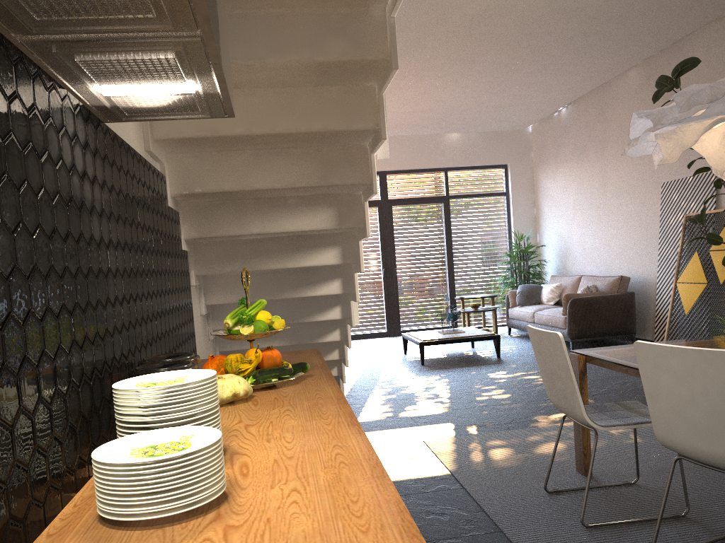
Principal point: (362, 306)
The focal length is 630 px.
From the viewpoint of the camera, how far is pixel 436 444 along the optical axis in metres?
4.37

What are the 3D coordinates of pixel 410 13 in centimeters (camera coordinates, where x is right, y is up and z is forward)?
(42, 252, 540)

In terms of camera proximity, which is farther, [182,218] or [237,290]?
[237,290]

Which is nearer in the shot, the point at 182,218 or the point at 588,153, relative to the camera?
the point at 182,218

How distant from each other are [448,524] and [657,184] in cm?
617

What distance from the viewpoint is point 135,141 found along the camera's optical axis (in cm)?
213

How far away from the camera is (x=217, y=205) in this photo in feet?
9.64

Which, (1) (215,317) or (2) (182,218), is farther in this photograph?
(1) (215,317)

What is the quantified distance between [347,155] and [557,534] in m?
1.94

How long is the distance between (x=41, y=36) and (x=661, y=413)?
235 cm

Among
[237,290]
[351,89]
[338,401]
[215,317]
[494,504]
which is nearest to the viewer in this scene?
[338,401]

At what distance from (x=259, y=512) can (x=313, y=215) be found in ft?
6.91

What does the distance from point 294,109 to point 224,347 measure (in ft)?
6.97

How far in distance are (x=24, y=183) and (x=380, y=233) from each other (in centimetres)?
1001

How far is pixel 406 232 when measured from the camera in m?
11.1

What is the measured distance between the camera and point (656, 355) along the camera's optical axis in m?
2.34

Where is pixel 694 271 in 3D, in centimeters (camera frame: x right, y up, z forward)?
(361, 37, 680)

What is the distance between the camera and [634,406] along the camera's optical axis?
3240 millimetres

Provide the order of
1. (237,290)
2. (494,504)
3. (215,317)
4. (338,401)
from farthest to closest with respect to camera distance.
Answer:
(215,317) > (237,290) > (494,504) > (338,401)

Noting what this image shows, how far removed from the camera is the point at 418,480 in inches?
146

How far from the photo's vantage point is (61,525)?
1.06 m

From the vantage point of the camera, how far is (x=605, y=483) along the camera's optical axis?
340 centimetres

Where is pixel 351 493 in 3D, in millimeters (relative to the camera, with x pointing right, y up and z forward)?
(-19, -331, 1102)
